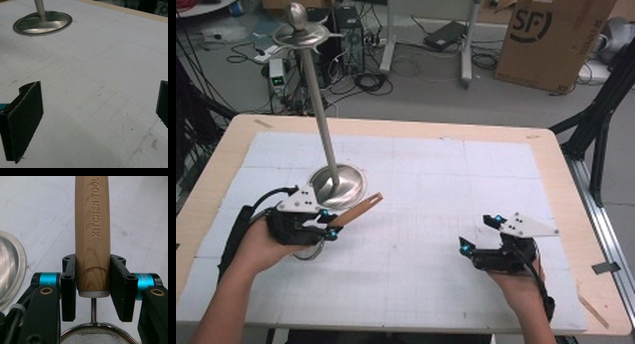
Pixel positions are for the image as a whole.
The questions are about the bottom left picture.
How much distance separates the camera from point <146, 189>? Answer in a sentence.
Its depth is about 28.2 centimeters.
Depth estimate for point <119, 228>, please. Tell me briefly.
Roughly 23.6 centimeters.
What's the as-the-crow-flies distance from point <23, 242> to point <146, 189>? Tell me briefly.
Best guess: 23.8 centimeters.
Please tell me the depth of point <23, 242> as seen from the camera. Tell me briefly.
Roughly 22.4 centimeters.
